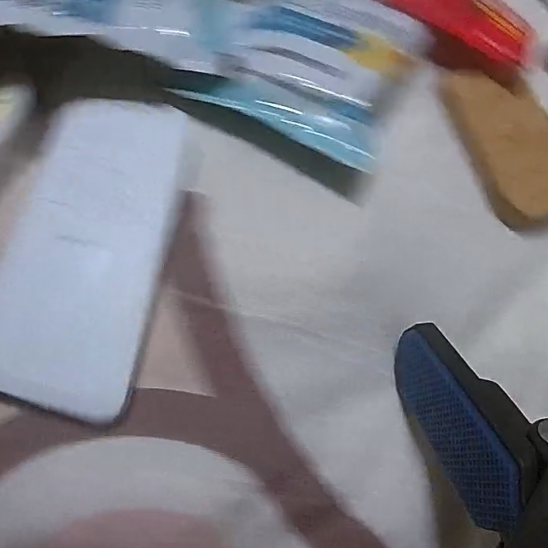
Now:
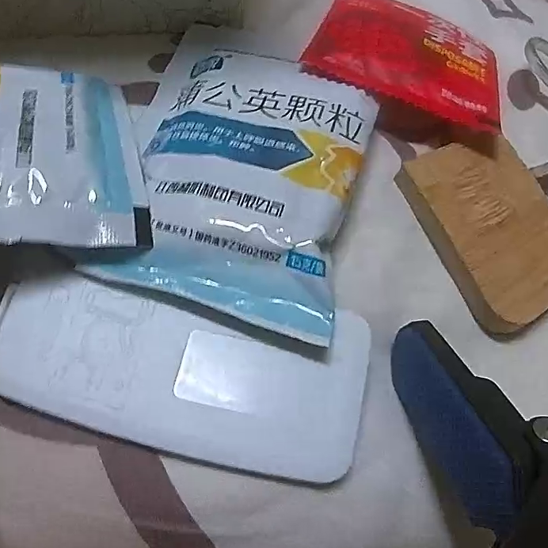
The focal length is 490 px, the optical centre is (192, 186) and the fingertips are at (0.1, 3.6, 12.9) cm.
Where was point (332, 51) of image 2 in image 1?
out of view
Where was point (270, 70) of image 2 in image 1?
out of view
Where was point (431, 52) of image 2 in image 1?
[480, 11]
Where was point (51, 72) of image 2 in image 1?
out of view
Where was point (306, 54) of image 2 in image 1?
out of view
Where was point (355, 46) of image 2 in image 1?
out of view
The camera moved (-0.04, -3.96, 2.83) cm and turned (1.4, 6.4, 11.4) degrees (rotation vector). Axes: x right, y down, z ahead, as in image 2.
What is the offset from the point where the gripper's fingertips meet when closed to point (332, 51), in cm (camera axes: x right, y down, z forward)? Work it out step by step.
Match in image 1: out of view, so can't triangulate
Depth ≈ 14.0 cm
Right of the camera ≈ 4.3 cm
Down from the camera ≈ -4.1 cm
From the fingertips = (right, down, depth) - fingertips = (4.3, -4.1, 14.0) - (0.1, 3.6, 12.9) = (4.2, -7.7, 1.1) cm
Between the fingers? no
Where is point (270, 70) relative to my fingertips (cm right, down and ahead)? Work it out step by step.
Match in image 1: out of view, so can't triangulate
Depth ≈ 14.0 cm
Right of the camera = (x - centre x) * depth / focal length = (270 - 192) * 14.0 / 490 = 2.2 cm
Down from the camera = (y - centre y) * depth / focal length = (70 - 186) * 14.0 / 490 = -3.3 cm
From the fingertips = (right, down, depth) - fingertips = (2.2, -3.3, 14.0) - (0.1, 3.6, 12.9) = (2.1, -6.9, 1.1) cm
Between the fingers? no
